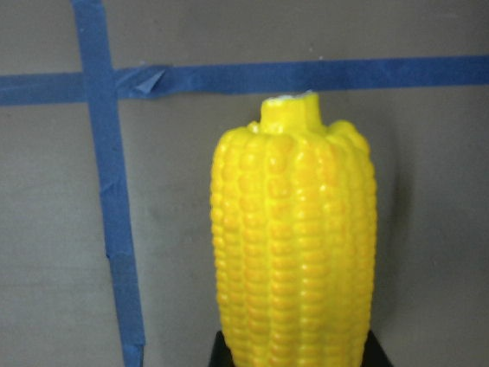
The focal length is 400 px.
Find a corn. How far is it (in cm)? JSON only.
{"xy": [293, 215], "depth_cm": 11.2}
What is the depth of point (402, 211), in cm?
15.9
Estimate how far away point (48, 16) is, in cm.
13.3
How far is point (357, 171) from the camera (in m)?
0.117
